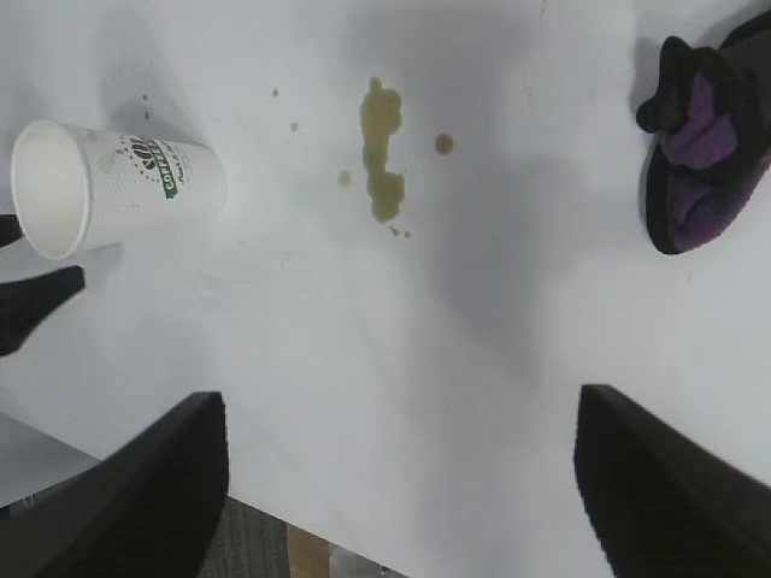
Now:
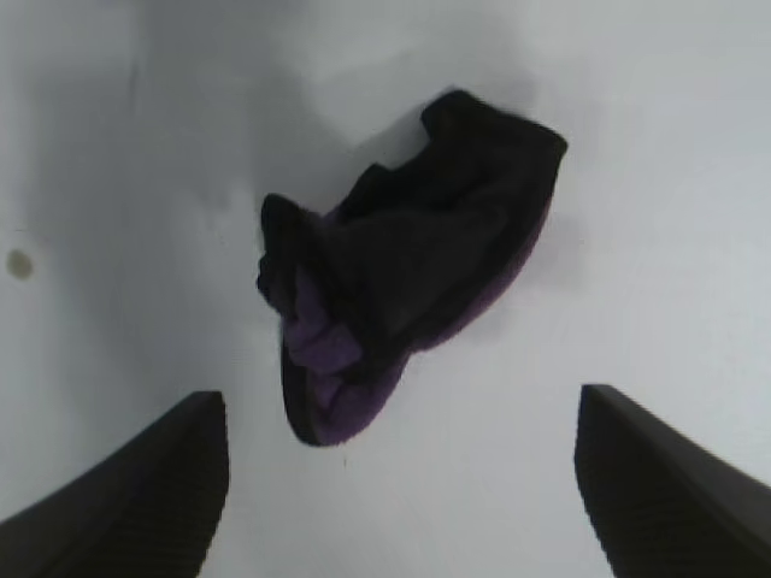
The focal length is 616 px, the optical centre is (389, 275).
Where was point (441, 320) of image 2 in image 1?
out of view
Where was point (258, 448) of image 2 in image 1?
[609, 280]
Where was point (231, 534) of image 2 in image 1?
[579, 352]
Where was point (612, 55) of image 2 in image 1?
out of view
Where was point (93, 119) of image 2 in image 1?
[508, 40]
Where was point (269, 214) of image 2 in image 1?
[669, 49]
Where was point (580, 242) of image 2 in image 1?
out of view
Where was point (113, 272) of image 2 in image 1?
[508, 149]
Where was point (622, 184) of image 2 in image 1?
out of view
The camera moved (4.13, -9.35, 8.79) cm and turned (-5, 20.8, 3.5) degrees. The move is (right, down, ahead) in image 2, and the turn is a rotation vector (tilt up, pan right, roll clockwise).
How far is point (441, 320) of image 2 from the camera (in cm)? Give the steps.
Match in image 1: out of view, so can't triangulate
Depth by eye ≈ 15.8 cm
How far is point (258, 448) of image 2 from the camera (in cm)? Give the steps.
Match in image 1: (609, 280)
Lens distortion: small
Corrected for the turn = (609, 280) rotated by (5, -20.8, -3.5) degrees = (375, 221)
Parallax in y = 221 - 448 = -227 px
Pixels from centre = 221 - 275 = -54 px
Depth = (focal length · move down - pixels from centre · move ahead) / parallax = (616 · (-9.35) - (-54) · 8.79) / (-227) = (-5759.6 - (-474.66)) / (-227) = -5284.94 / (-227) = 23.3 cm
